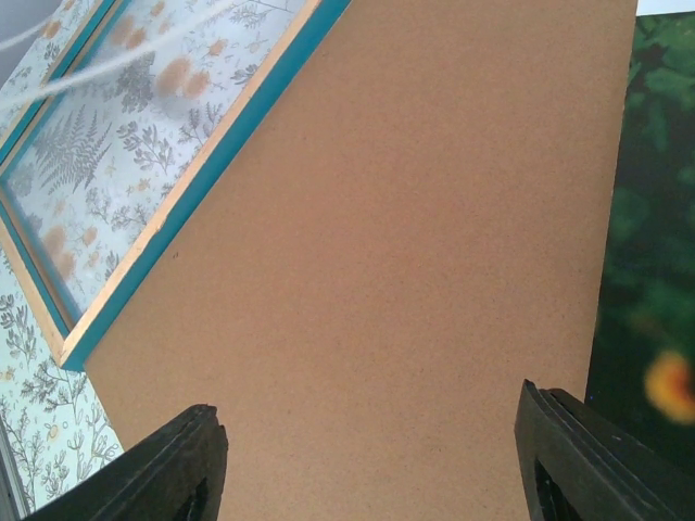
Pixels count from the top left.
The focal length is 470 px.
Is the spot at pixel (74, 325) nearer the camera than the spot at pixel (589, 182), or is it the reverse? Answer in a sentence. Depth-wise, of the spot at pixel (74, 325) and the spot at pixel (589, 182), the nearer is the spot at pixel (589, 182).
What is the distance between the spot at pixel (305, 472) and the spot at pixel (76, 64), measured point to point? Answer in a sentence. The vector from the spot at pixel (305, 472) to the spot at pixel (76, 64) has a length of 537 millimetres.
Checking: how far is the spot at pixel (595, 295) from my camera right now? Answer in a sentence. The spot at pixel (595, 295) has a depth from the camera of 198 millimetres.
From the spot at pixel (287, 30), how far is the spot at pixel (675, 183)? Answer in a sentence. The spot at pixel (287, 30) and the spot at pixel (675, 183) sit about 270 millimetres from each other.
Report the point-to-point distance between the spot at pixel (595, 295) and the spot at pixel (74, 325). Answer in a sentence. Taking depth into account, the spot at pixel (595, 295) and the spot at pixel (74, 325) are 376 millimetres apart.
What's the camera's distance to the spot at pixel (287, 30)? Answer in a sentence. The range from the camera to the spot at pixel (287, 30) is 338 millimetres.
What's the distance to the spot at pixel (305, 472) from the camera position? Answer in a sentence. Measured from the camera, the spot at pixel (305, 472) is 239 millimetres away.
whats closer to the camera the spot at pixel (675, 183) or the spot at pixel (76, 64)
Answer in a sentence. Checking the spot at pixel (675, 183) against the spot at pixel (76, 64), the one with less depth is the spot at pixel (675, 183).
